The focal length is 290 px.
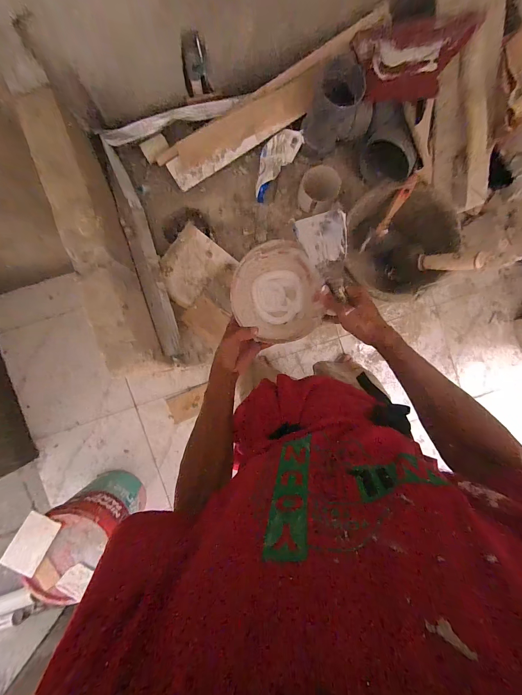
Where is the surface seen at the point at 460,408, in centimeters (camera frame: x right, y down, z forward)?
(25.6, 7.8, 36.2)

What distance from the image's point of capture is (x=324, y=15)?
583mm

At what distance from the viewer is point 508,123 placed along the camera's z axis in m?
0.567

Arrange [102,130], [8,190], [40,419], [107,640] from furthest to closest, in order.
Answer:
[40,419]
[8,190]
[102,130]
[107,640]

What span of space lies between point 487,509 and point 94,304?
0.635 meters

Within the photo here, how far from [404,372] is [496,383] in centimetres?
142.6

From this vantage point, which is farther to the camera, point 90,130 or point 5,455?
point 5,455

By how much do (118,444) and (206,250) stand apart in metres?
1.122

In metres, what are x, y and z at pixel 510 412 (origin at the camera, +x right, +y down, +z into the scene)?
(1.280, 0.331, 1.439)

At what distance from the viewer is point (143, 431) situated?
4.555ft

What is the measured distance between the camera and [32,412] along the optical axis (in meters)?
1.339

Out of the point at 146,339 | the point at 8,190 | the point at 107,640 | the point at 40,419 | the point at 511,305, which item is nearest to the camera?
the point at 107,640

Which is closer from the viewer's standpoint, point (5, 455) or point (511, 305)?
point (5, 455)

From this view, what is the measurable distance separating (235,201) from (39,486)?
160.8 centimetres

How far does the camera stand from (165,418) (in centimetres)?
139.6

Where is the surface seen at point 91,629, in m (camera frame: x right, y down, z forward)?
(-0.147, 0.245, 0.252)

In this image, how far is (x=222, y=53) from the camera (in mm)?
610

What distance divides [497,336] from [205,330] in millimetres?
1529

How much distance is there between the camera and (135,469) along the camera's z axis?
140.5cm

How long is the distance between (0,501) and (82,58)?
5.927ft

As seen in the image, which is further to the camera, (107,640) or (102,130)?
(102,130)

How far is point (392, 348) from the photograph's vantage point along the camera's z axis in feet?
1.397

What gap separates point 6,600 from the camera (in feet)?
4.692
